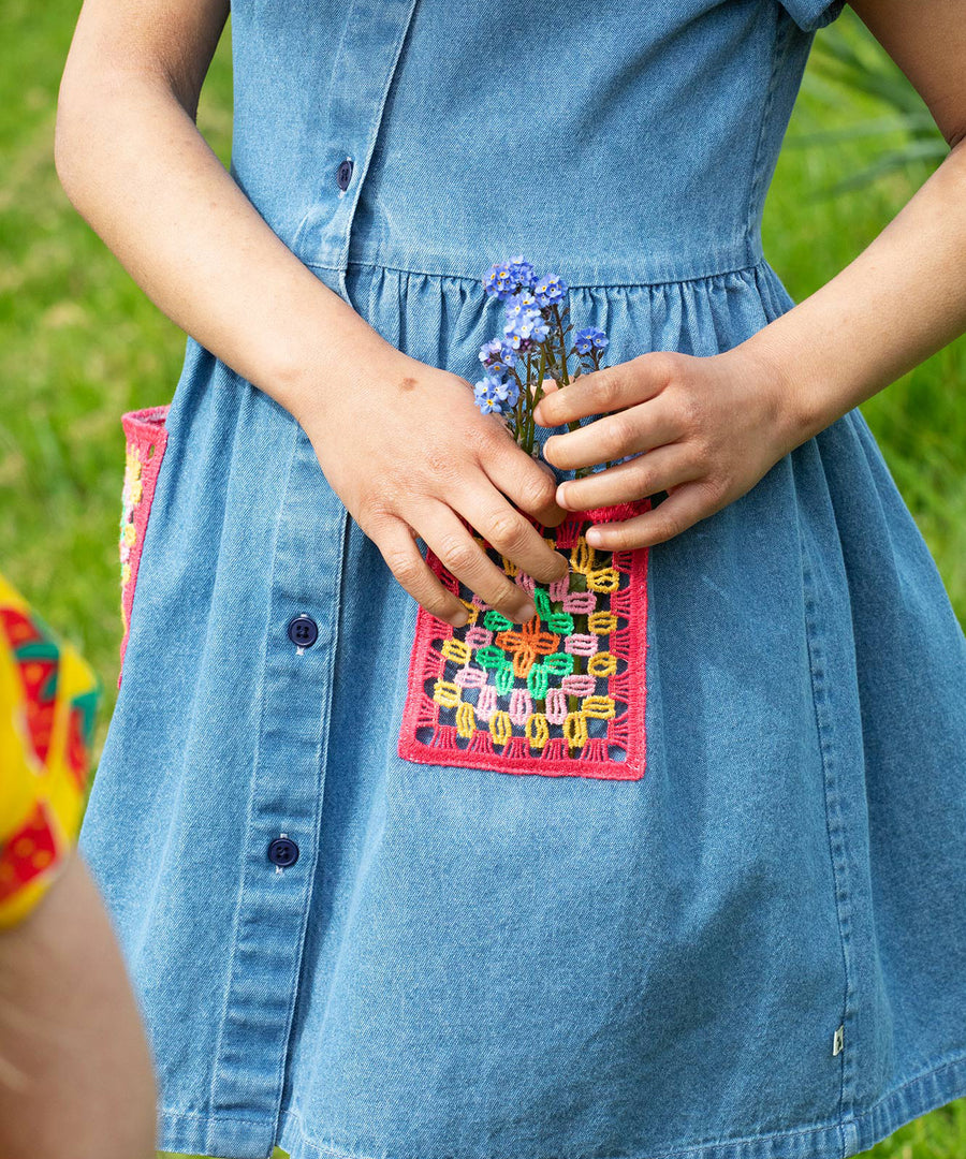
The colorful crochet square seen at <539, 668> from the bunch of blue flowers seen at <531, 347>, distance, in millimeters? Leave out the unit.

148

the camera and the bunch of blue flowers seen at <531, 347> less than 470 millimetres apart?

No.

Distance of the spot at pixel <424, 84> relative to the spot at pixel <866, 312>, in millimeters? Leave out the unit.

234

